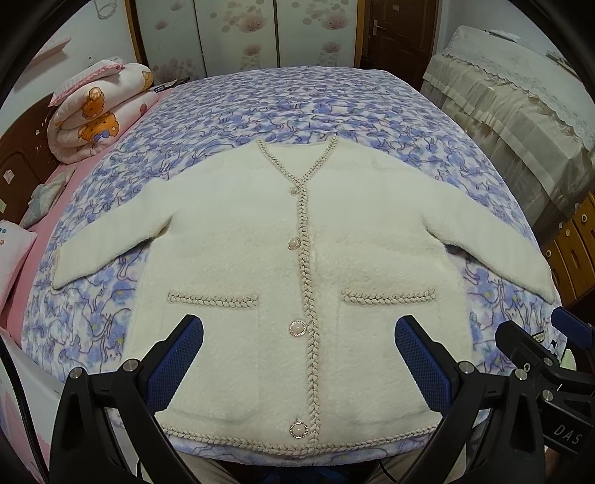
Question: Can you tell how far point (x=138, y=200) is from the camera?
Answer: around 435 mm

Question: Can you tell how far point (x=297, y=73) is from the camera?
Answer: around 1029 mm

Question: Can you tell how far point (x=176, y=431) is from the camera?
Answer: around 206 mm

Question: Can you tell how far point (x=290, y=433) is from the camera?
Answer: around 211 mm

